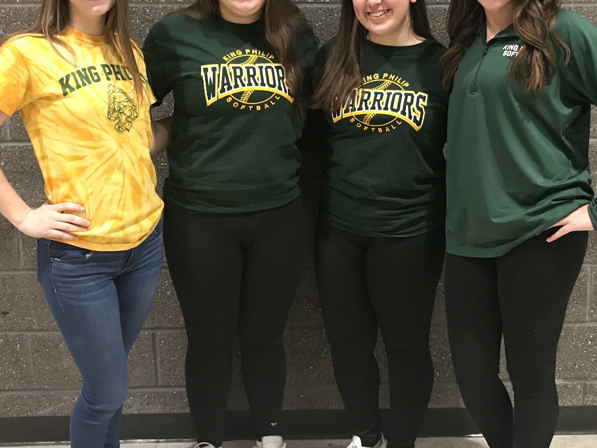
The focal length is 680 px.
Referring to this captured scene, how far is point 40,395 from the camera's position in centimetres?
244

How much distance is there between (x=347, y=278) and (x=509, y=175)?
1.85ft

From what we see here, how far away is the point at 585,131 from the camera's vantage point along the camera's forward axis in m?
1.70

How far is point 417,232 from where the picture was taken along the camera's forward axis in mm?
1876

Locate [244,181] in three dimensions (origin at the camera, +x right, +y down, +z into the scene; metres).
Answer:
(-0.14, -0.12, 1.86)

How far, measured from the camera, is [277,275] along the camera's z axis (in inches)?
77.5

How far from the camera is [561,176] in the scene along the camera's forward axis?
65.2 inches

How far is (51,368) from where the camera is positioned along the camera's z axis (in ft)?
7.94

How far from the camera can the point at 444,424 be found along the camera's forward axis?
2380 mm

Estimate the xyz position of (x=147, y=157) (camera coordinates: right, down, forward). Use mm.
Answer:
(-393, -174, 1801)

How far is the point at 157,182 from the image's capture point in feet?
7.27

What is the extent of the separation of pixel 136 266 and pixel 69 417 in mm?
903

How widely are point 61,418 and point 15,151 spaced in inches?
36.7

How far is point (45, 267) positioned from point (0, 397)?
910mm

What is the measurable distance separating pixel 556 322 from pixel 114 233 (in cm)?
115

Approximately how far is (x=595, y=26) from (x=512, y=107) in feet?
1.13

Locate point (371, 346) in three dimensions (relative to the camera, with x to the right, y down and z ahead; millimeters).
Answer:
(223, 370, 2063)

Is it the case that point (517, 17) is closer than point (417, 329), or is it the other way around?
point (517, 17)

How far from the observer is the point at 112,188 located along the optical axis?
172cm

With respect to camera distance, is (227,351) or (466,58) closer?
(466,58)

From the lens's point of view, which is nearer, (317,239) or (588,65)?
(588,65)
